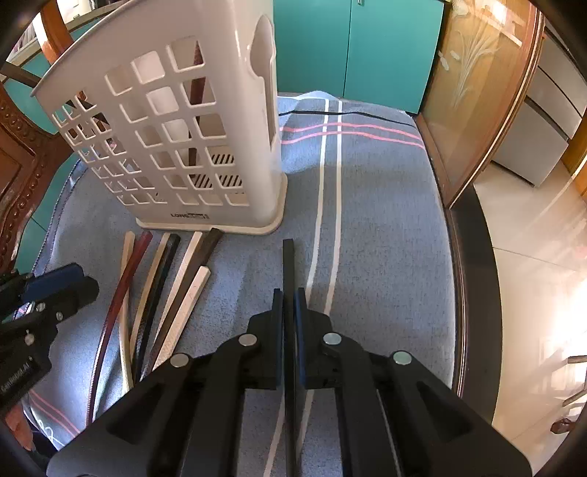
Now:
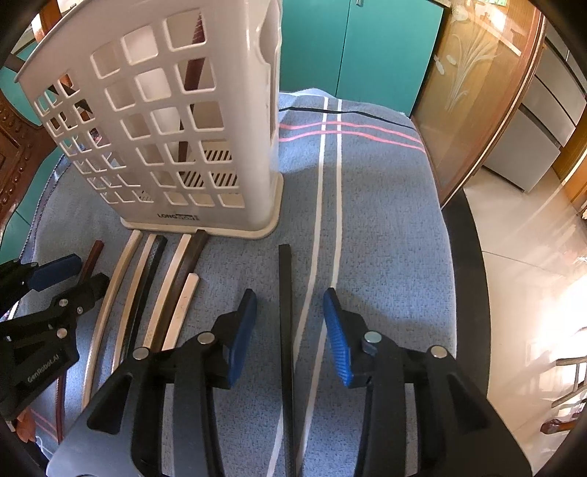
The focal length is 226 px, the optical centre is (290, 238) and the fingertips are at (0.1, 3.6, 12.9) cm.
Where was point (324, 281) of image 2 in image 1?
[325, 271]
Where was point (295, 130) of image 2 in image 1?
[298, 133]
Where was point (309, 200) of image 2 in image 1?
[311, 197]
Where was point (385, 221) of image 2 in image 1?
[383, 214]
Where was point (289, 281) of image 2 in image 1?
[292, 273]
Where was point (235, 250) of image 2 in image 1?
[243, 245]
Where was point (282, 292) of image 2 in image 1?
[285, 283]
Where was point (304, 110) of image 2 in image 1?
[306, 113]
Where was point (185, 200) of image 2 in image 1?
[196, 200]
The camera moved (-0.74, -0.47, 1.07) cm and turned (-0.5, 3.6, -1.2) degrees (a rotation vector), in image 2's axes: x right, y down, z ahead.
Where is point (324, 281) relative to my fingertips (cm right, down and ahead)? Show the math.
Same point in image 1: (325, 271)
Lens distortion: small
With the camera's turn undone = (325, 271) rotated by (0.5, -3.6, 1.2) degrees = (310, 269)
Parallax in x = 310 - 324 = -14 px
Pixels from centre = 310 - 290 = 20 px
Depth = (focal length * move right - pixels from centre * move ahead) / parallax = (226 * (-0.74) - 20 * 1.07) / (-14) = (-167.24 - 21.4) / (-14) = -188.64 / (-14) = 13.5 cm
Right of the camera = (x - centre x) * depth / focal length = (324 - 290) * 13.5 / 226 = 2.0 cm
Down from the camera = (y - centre y) * depth / focal length = (281 - 238) * 13.5 / 226 = 2.6 cm
From the fingertips = (right, down, depth) - fingertips = (2.0, 2.6, 13.5) - (0.1, 3.6, 12.9) = (1.9, -1.0, 0.6) cm
Between the fingers? maybe
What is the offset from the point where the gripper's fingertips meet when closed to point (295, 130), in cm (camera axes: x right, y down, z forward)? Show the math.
Same point in image 1: (298, 133)
Lens distortion: small
With the camera's turn undone = (298, 133) rotated by (0.5, -3.6, 1.2) degrees = (286, 131)
Parallax in x = 286 - 295 = -9 px, too small to triangulate
Estimated depth ~ 18.2 cm
Right of the camera ~ 0.4 cm
Down from the camera ~ -9.4 cm
From the fingertips = (right, down, depth) - fingertips = (0.4, -9.4, 18.2) - (0.1, 3.6, 12.9) = (0.3, -13.0, 5.3) cm
Between the fingers? no
